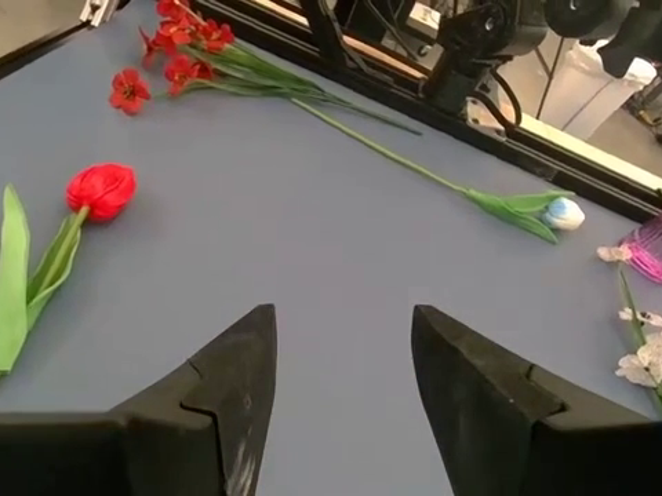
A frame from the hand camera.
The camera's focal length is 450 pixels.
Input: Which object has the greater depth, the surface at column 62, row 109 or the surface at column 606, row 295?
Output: the surface at column 606, row 295
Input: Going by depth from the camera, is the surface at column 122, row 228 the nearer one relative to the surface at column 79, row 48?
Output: yes
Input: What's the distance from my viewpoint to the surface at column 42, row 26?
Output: approx. 173.7 cm
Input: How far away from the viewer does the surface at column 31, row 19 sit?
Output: approx. 173.8 cm
